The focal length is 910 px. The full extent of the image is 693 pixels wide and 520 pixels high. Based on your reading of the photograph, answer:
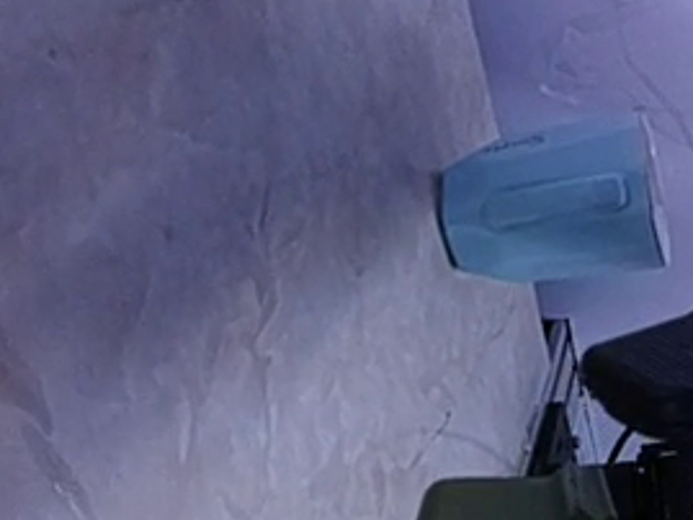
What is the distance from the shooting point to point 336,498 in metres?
0.316

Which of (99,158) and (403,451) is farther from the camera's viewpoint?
(403,451)

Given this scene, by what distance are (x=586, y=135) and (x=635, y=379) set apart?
35.2 centimetres

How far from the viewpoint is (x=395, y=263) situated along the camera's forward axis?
1.343ft

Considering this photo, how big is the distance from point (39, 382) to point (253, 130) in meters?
0.135

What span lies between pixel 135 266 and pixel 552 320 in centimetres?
55.6

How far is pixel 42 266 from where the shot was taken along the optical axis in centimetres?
20.1

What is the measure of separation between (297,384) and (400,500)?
0.095m

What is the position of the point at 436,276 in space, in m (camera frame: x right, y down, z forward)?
(0.045, 0.008, 0.456)

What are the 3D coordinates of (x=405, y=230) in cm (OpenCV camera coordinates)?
(2.8, -1.4, 42.4)

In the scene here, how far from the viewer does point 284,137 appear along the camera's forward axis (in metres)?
0.324

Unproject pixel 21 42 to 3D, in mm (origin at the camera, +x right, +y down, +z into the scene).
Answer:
(-77, -51, 202)

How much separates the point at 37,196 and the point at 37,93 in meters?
0.025

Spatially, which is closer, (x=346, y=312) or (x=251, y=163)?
(x=251, y=163)

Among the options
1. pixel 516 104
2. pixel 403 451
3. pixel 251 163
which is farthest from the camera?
pixel 516 104

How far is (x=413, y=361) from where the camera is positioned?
0.408m

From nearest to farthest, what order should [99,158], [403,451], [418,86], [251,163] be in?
1. [99,158]
2. [251,163]
3. [403,451]
4. [418,86]

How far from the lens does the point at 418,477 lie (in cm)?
39.1

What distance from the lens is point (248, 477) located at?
0.878 ft

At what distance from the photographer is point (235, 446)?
263mm

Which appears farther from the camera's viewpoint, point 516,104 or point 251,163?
point 516,104

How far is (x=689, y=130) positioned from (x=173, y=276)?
0.527 meters

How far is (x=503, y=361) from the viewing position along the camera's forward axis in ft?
1.827
